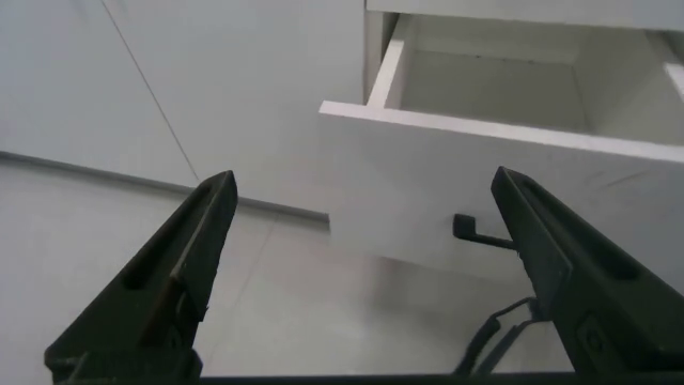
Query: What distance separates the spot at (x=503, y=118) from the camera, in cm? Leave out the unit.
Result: 50.9
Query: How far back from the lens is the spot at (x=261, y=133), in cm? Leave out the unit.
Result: 56.0
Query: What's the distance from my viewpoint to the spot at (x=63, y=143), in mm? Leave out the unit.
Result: 759
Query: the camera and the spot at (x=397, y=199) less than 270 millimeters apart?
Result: nope
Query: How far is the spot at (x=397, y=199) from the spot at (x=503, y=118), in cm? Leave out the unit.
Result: 27.4
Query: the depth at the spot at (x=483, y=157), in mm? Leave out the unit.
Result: 279
